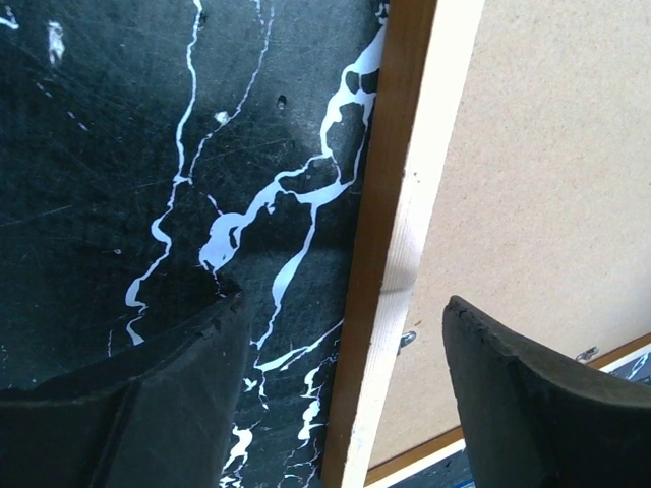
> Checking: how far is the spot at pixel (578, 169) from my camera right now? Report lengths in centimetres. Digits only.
17.9
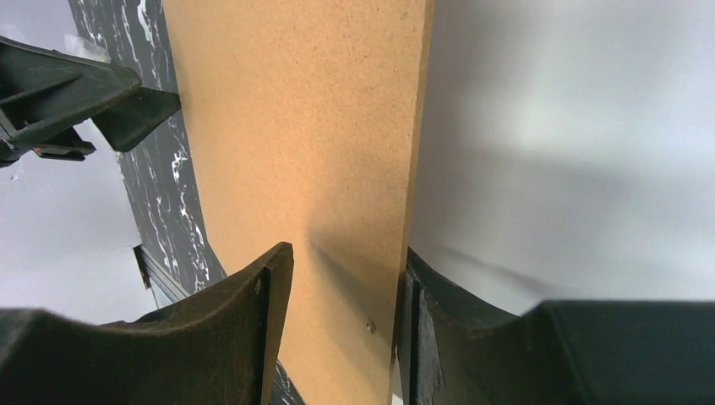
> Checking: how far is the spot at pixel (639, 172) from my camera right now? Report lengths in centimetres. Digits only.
11.3
